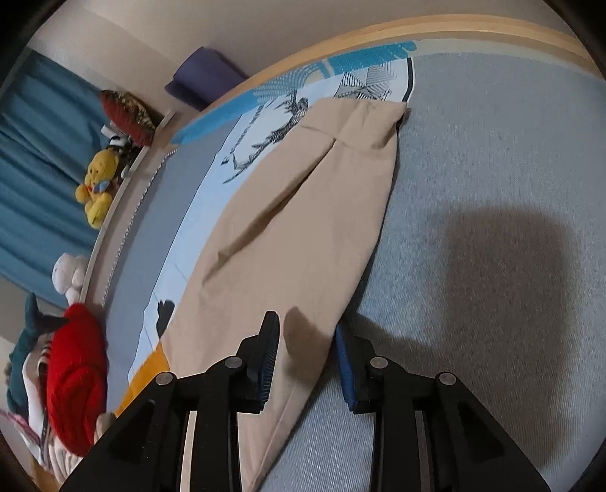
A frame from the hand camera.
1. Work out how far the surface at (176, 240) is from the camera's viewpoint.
Around 30.9 cm.
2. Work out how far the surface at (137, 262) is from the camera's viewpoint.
Around 47.0 cm.
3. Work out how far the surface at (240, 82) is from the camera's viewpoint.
Around 68.6 cm.
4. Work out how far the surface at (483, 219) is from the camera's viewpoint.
Around 8.5 cm.
